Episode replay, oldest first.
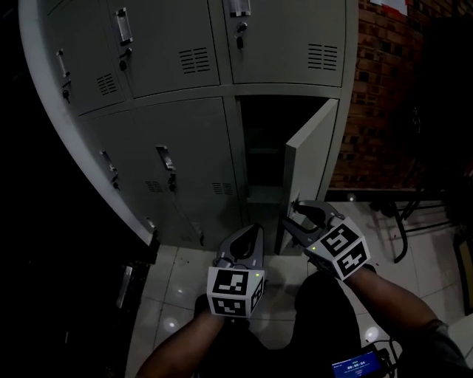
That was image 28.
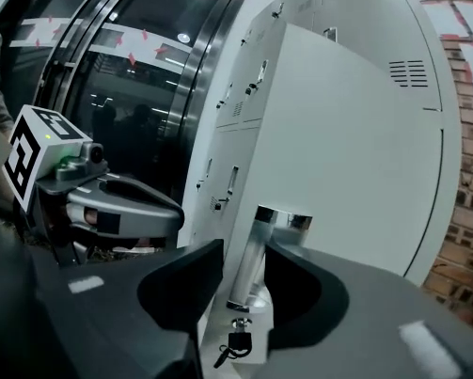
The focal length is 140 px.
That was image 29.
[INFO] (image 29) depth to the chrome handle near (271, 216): 3.9in
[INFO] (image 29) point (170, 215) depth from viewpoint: 4.9in
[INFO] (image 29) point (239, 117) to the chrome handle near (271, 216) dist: 21.9in
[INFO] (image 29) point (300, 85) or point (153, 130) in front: point (300, 85)
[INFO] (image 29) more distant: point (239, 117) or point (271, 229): point (239, 117)
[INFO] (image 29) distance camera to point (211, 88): 28.1in
